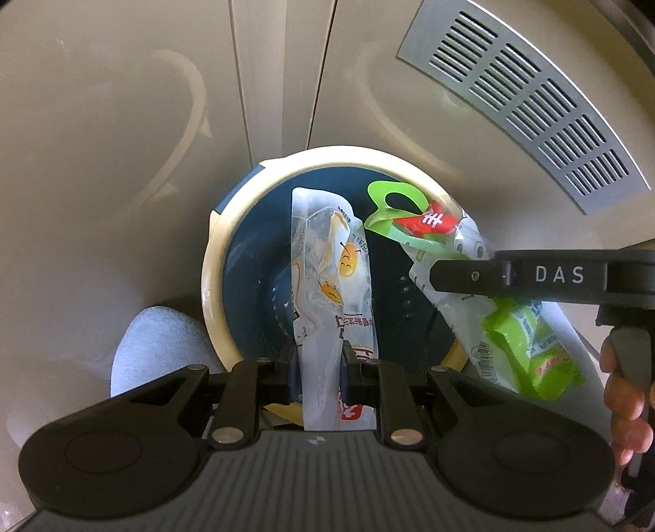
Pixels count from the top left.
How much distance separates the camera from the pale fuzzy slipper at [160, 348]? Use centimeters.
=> 25.3
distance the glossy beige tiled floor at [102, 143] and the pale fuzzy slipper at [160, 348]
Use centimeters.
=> 19.3
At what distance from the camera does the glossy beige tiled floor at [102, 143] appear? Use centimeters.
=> 13.0
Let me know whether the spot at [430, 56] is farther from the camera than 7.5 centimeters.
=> Yes
